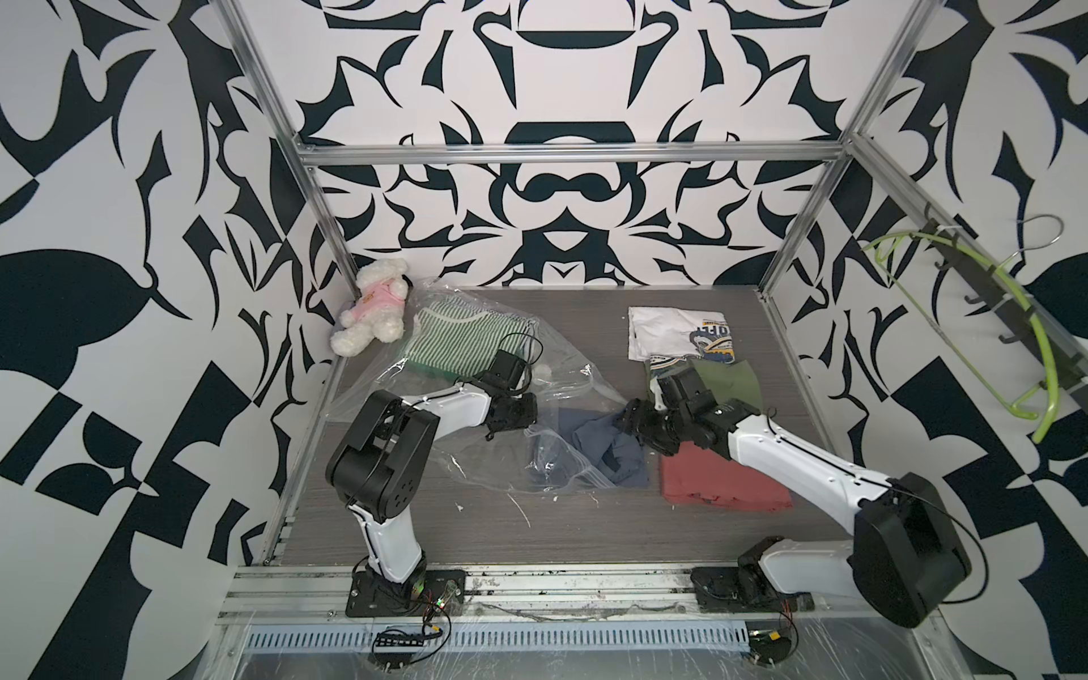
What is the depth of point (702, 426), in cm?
62.3
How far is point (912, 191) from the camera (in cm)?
76.5
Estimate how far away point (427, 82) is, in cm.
85.0
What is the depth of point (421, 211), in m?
1.07
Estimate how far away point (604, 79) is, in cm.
84.3
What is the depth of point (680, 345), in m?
1.07
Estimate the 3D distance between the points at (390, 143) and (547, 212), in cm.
39.0
